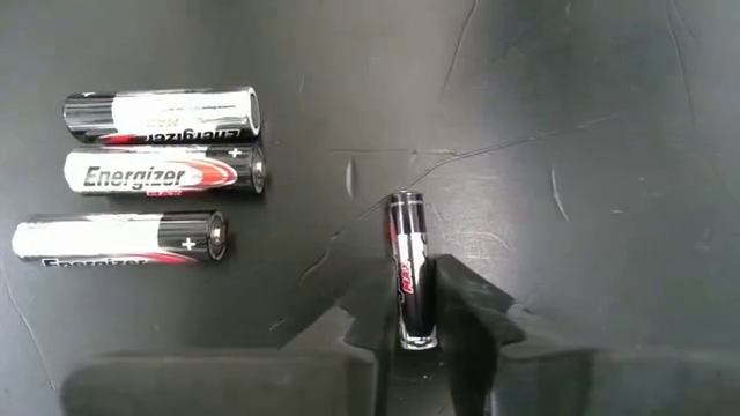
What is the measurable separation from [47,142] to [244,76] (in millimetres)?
58

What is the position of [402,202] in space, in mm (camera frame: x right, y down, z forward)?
(8, -2, 103)

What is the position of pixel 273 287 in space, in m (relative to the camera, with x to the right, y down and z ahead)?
(-0.028, 0.021, 0.102)

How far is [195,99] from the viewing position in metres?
0.098

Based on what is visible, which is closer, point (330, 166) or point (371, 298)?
point (371, 298)

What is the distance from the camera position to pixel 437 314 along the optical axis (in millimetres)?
96

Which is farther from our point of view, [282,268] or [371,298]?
[282,268]

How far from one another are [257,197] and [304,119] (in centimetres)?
2.6

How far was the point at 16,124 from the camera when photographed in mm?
105

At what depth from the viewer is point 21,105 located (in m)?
0.106

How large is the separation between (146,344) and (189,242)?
0.032 metres

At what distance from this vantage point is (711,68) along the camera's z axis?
0.117 meters

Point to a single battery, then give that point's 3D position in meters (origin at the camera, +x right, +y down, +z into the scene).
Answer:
(412, 283), at (0.010, 0.019, 0.098)

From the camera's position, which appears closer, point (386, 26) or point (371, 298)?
point (371, 298)

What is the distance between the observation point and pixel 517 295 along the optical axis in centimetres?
10.4

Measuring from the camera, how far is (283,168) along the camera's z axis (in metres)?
0.107

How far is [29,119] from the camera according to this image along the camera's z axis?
0.346 ft

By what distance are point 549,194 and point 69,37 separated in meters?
0.148
